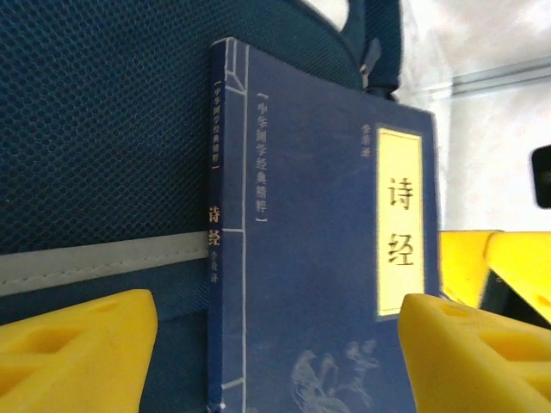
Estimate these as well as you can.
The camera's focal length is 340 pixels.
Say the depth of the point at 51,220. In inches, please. 3.4
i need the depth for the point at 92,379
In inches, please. 2.5
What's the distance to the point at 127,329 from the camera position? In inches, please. 3.1
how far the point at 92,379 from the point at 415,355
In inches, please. 2.9
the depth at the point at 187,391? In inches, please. 4.4
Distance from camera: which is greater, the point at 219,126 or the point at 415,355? point at 219,126
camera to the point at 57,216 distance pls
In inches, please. 3.5
